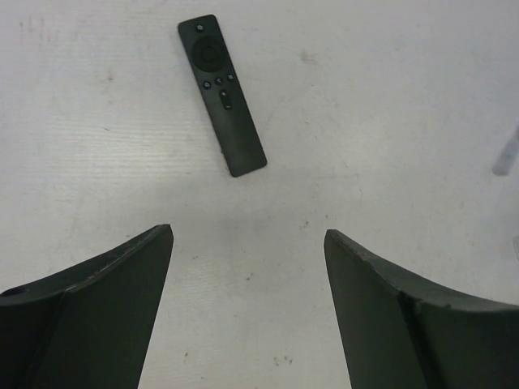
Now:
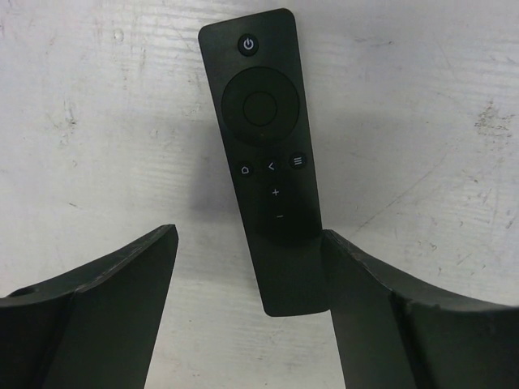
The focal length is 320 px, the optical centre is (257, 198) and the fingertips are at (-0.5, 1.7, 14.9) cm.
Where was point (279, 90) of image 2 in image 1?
[216, 45]
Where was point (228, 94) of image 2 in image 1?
[194, 48]
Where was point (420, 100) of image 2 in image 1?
[276, 50]
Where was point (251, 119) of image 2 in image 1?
[206, 59]
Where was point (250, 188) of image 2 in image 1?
[211, 95]
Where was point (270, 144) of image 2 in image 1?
[216, 71]
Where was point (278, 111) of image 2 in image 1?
[217, 54]
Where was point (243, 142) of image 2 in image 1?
[204, 70]
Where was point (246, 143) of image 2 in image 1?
[206, 71]
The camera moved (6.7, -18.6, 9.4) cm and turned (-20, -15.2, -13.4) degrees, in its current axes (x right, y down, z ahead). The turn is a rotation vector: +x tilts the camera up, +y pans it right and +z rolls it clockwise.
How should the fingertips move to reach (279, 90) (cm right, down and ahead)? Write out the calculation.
Match in image 1: (216, 45)
Lens distortion: small
With the camera's turn undone = (216, 45) rotated by (20, 15.2, 13.4) degrees = (367, -129)
Parallax in y = -129 - 90 = -219 px
Pixels from centre = -129 - 198 = -327 px
Depth = (focal length · move down - pixels from centre · move ahead) / parallax = (320 · (-18.6) - (-327) · 9.4) / (-219) = (-5952 - (-3073.8)) / (-219) = -2878.2 / (-219) = 13.1 cm
Right of the camera = (x - centre x) · depth / focal length = (279 - 257) · 13.1 / 320 = 0.9 cm
Down from the camera = (y - centre y) · depth / focal length = (90 - 198) · 13.1 / 320 = -4.4 cm
From the fingertips = (right, down, depth) - fingertips = (0.9, -4.4, 13.1) - (-0.5, 1.7, 14.9) = (1.4, -6.1, -1.8) cm
Would closing now pinch that exact spot? no
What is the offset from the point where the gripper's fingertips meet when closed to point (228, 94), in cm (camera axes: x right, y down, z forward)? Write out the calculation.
Match in image 1: (194, 48)
Lens distortion: small
With the camera's turn undone = (194, 48) rotated by (20, 15.2, 13.4) degrees = (337, -126)
Parallax in y = -126 - 94 = -220 px
Pixels from centre = -126 - 198 = -324 px
Depth = (focal length · move down - pixels from centre · move ahead) / parallax = (320 · (-18.6) - (-324) · 9.4) / (-220) = (-5952 - (-3045.6)) / (-220) = -2906.4 / (-220) = 13.2 cm
Right of the camera = (x - centre x) · depth / focal length = (228 - 257) · 13.2 / 320 = -1.2 cm
Down from the camera = (y - centre y) · depth / focal length = (94 - 198) · 13.2 / 320 = -4.3 cm
From the fingertips = (right, down, depth) - fingertips = (-1.2, -4.3, 13.2) - (-0.5, 1.7, 14.9) = (-0.7, -6.0, -1.7) cm
Would closing now pinch that exact spot? no
